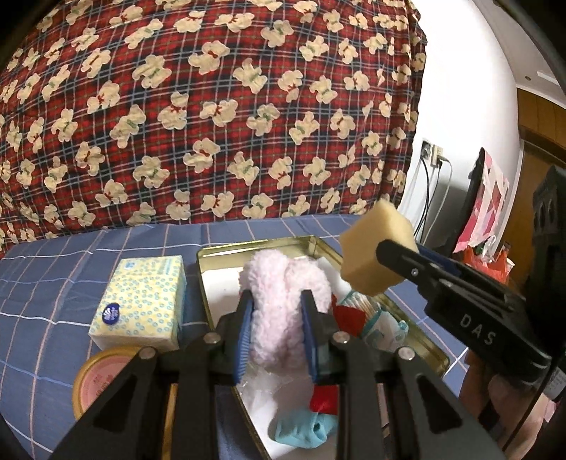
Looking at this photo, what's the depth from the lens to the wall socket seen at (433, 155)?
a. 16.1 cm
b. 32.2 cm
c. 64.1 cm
c.
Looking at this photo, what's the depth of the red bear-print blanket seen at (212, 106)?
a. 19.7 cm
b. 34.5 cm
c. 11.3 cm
b.
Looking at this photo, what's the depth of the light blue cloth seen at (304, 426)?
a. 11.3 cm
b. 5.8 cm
a.
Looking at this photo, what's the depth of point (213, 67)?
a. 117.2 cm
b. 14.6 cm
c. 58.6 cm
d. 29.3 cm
d.
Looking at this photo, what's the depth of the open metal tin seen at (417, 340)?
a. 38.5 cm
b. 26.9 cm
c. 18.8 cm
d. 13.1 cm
c.
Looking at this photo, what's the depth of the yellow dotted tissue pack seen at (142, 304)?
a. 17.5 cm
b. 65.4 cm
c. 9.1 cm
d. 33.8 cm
a.
